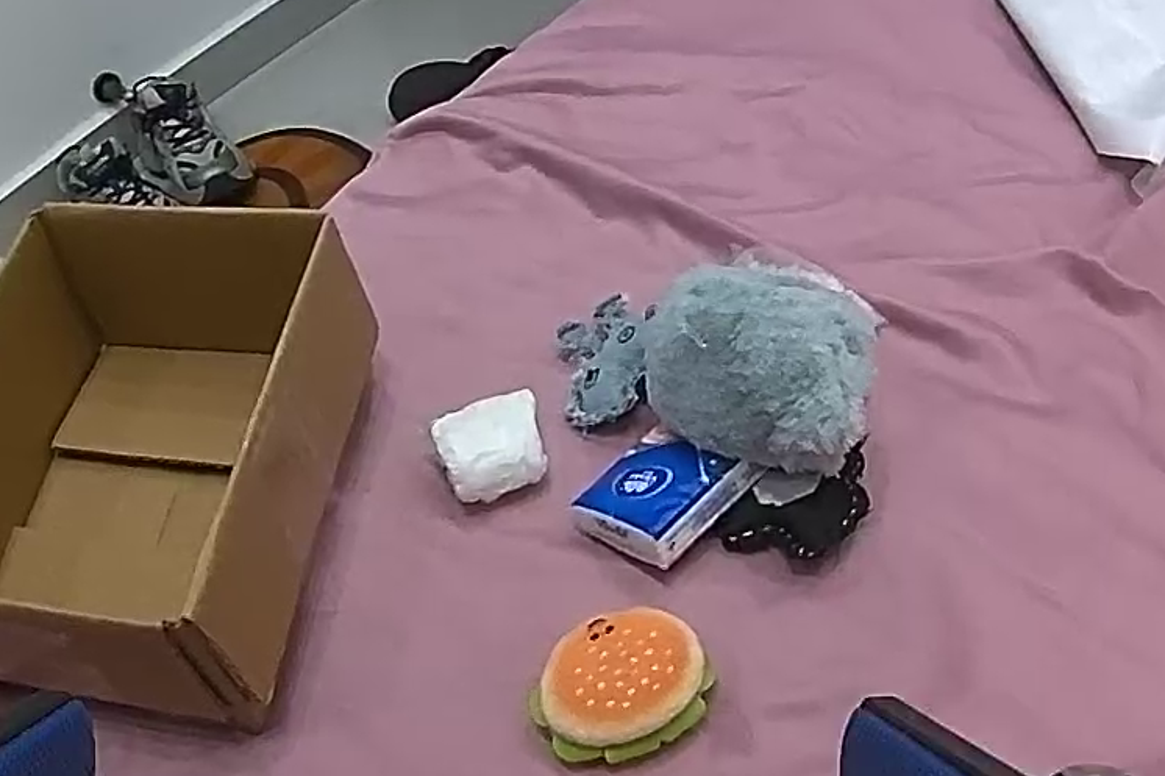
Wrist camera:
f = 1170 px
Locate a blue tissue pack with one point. (x=658, y=498)
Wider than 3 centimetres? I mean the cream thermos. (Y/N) Not in this picture
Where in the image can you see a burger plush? (x=620, y=683)
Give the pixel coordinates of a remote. No remote in this image
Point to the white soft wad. (x=486, y=444)
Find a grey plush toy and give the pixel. (x=762, y=370)
